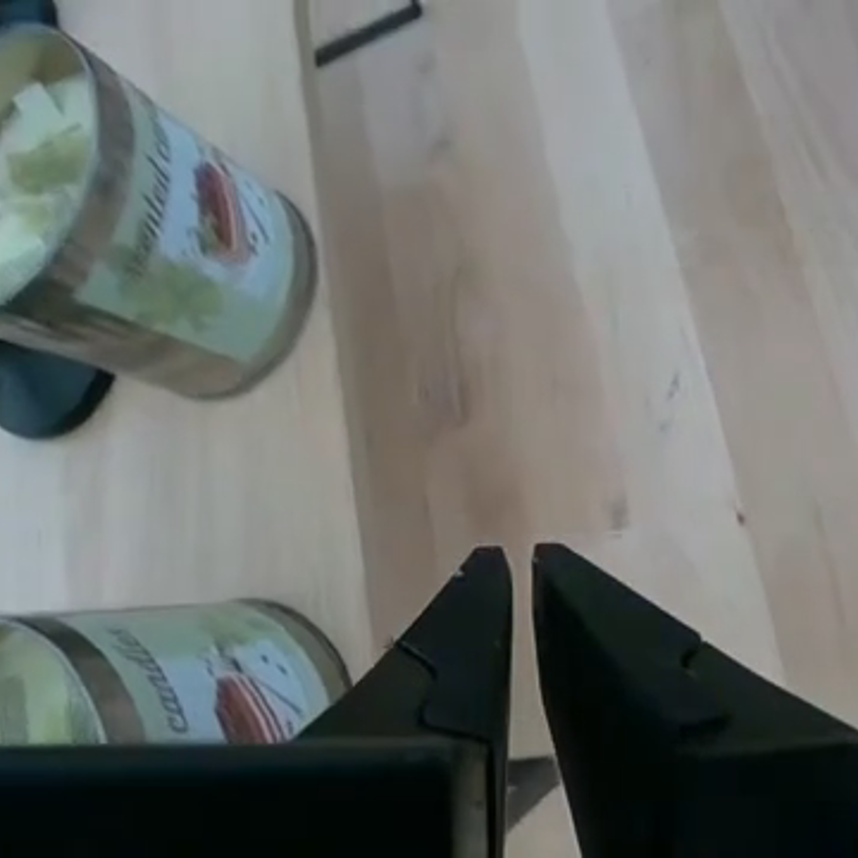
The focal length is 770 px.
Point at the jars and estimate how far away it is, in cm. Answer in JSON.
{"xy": [110, 218], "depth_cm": 17.2}
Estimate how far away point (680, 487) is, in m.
0.33
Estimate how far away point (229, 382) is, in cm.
24.2
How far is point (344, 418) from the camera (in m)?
0.23
